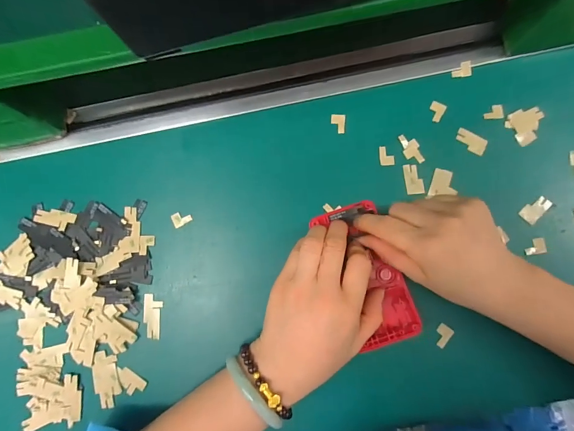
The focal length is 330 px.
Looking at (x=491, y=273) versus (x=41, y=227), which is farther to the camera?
(x=41, y=227)

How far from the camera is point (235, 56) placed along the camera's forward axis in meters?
0.356

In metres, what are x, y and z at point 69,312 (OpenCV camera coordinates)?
(-0.198, 0.088, 0.296)

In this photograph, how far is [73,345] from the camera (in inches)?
11.71

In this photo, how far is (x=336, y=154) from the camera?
1.564ft

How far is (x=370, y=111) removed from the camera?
17.58 inches

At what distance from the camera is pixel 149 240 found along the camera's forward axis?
306 mm

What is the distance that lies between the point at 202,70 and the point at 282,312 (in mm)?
270

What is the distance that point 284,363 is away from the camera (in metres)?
0.238

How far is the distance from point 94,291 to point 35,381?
97mm

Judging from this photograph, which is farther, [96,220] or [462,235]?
[96,220]

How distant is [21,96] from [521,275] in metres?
0.404

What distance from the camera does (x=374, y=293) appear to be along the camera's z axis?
0.276 m

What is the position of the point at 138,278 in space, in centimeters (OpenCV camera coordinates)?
(-13.7, 5.8, 30.0)

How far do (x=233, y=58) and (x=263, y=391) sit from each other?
1.069ft

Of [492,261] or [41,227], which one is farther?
[41,227]

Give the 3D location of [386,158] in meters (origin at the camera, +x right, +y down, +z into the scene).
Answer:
(0.092, -0.053, 0.300)

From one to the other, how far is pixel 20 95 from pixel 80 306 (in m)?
0.182

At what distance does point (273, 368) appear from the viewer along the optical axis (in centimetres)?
24.0

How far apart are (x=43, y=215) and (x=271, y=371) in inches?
10.22

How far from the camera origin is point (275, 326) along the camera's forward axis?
24.7 centimetres
